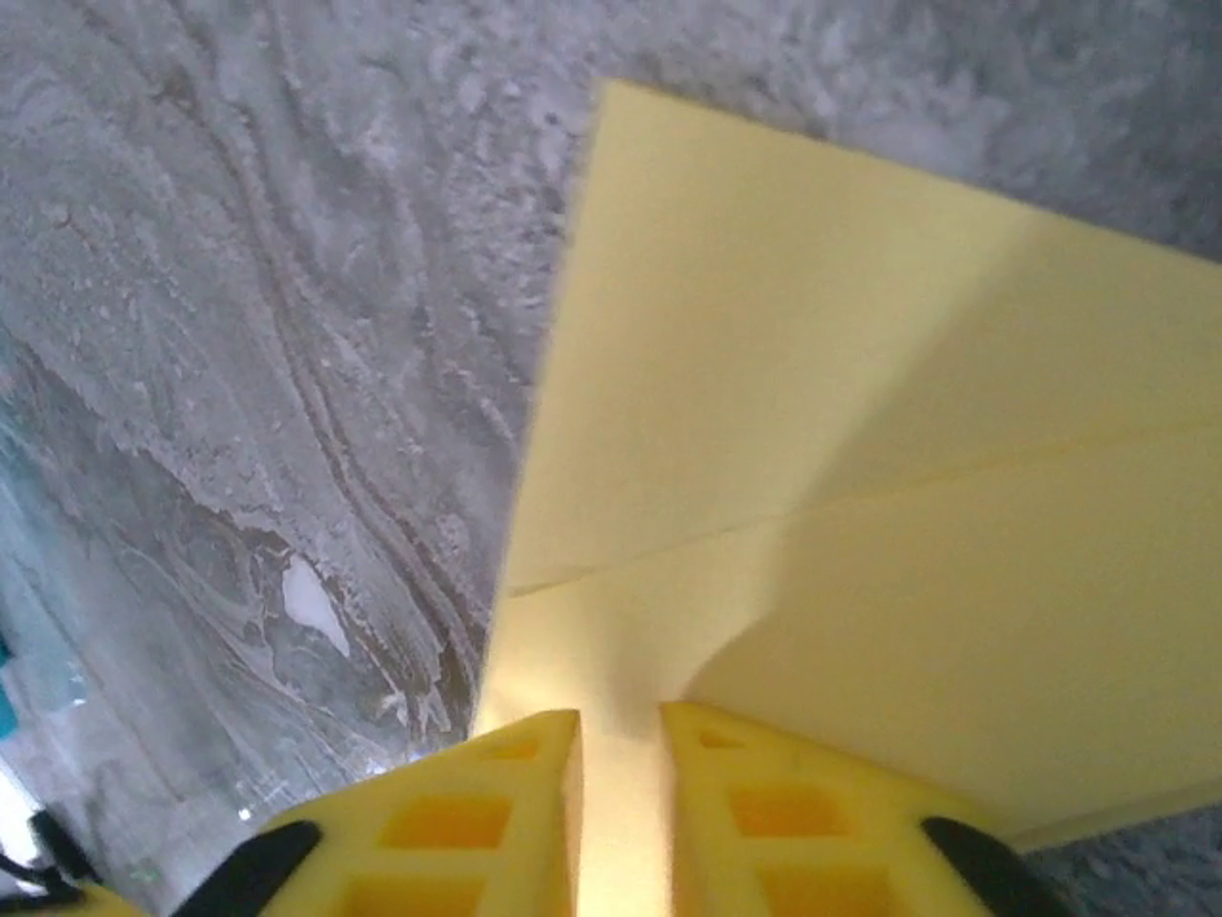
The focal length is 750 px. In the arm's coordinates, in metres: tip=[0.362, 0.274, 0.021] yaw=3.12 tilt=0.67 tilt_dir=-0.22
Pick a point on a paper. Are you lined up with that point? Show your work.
Paper: pixel (871, 482)
Going straight down, the gripper lands at: (642, 723)
Error right in the picture ≈ 0.027 m
Error up in the picture ≈ 0.040 m
Picture right, in the arm's axes = (cos(yaw), sin(yaw)) = (cos(3.12), sin(3.12)) = (-1.000, 0.022)
Picture up, in the arm's axes = (-sin(yaw), cos(yaw)) = (-0.022, -1.000)
Move = error right * picture right + error up * picture up = 0.027 * (-1.000, 0.022) + 0.040 * (-0.022, -1.000) = (-0.028, -0.039) m
New position = tip + move = (0.362, 0.274) + (-0.028, -0.039) = (0.334, 0.235) m
Distance to move = sqrt((-0.028)^2 + (-0.039)^2) = 0.048 m
Lined up (within 0.02 m)? 0.048 >= 0.02, so no
